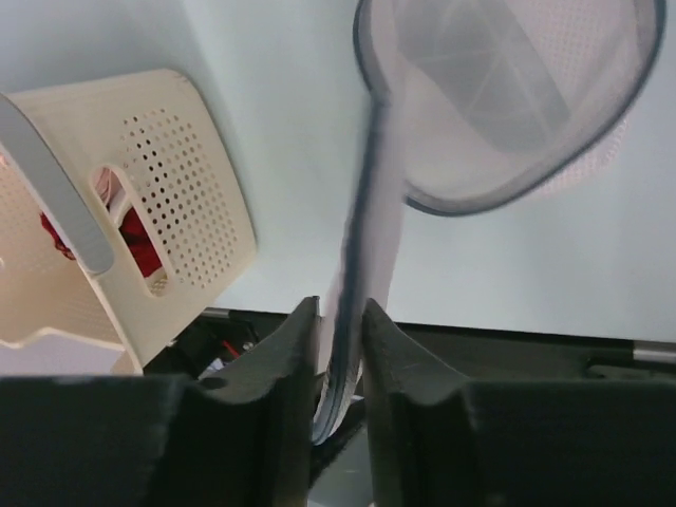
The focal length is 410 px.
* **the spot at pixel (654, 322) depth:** 32.4cm
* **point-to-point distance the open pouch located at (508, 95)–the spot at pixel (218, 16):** 26.0cm
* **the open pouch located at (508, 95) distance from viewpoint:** 29.1cm
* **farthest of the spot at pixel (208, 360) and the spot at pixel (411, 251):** the spot at pixel (208, 360)
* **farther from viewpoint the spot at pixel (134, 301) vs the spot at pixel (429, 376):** the spot at pixel (134, 301)
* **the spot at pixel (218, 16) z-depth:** 36.7cm
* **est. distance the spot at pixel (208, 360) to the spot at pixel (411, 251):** 37.7cm
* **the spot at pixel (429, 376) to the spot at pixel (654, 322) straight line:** 34.5cm
